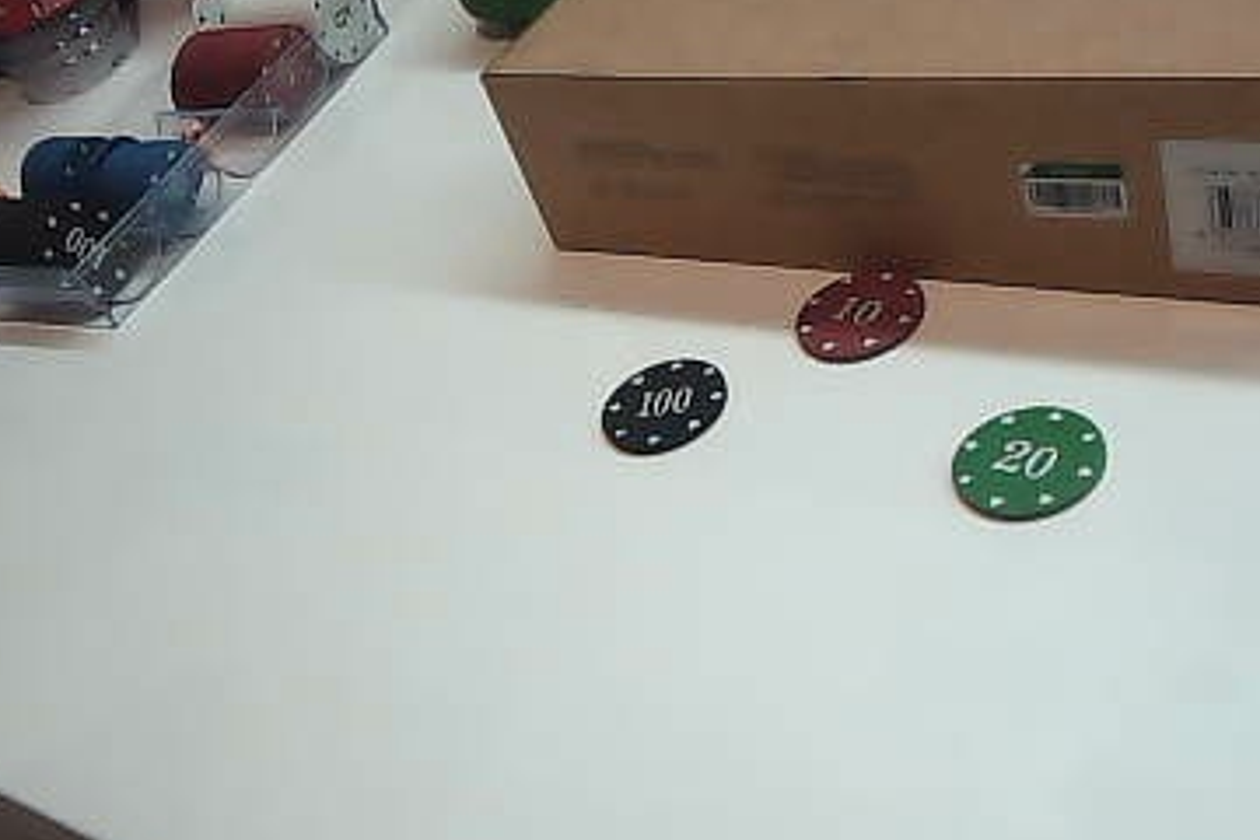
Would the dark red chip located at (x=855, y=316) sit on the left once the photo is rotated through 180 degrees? Yes
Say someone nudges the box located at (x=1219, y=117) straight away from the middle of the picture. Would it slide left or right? Right
